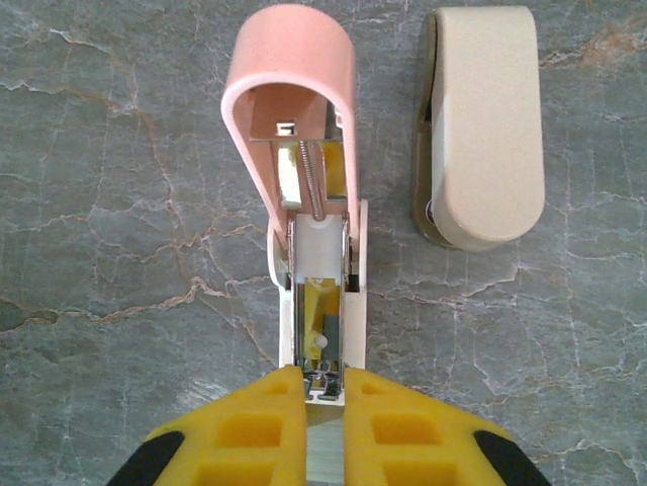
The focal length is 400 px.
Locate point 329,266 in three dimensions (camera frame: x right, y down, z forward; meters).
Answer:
(0.000, 0.008, 0.111)

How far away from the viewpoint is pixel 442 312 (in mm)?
128

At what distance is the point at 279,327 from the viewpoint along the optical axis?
0.133 metres

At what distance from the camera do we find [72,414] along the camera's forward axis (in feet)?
0.468

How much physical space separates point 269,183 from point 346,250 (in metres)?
0.033

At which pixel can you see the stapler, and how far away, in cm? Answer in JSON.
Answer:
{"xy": [312, 228], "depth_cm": 10.9}

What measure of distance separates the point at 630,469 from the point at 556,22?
14.1cm

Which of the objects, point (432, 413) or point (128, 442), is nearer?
point (432, 413)

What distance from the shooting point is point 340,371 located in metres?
0.117

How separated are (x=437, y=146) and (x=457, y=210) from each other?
0.061 feet

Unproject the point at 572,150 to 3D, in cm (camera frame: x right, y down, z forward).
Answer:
(7.7, -2.8, 12.2)

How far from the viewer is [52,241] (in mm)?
141

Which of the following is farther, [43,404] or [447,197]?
[43,404]

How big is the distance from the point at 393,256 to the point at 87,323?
111 millimetres

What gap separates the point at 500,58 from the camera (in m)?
0.091

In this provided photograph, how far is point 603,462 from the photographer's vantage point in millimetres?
124

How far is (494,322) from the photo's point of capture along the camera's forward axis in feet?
0.415

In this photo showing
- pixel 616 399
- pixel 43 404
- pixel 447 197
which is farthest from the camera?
pixel 43 404
